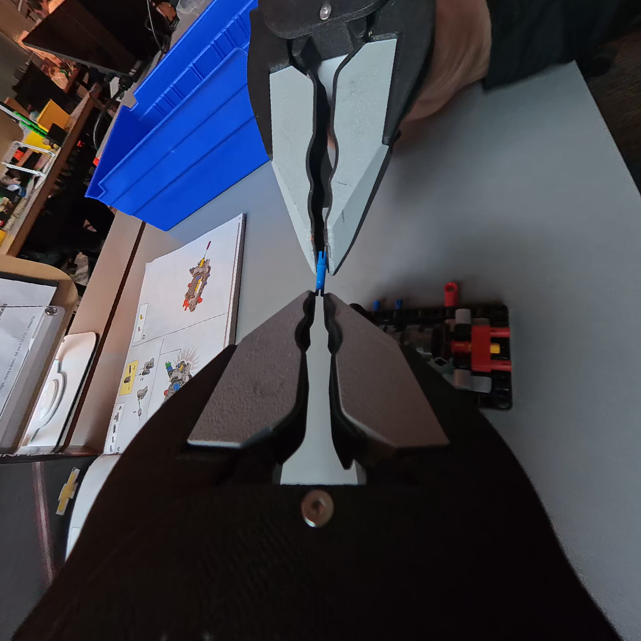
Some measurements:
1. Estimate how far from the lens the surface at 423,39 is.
approx. 11.0cm
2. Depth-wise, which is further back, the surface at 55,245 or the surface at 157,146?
the surface at 55,245
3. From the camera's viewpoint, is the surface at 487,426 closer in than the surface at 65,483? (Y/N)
Y
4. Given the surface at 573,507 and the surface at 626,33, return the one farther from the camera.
the surface at 626,33
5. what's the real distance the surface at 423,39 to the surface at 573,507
approx. 20.6cm
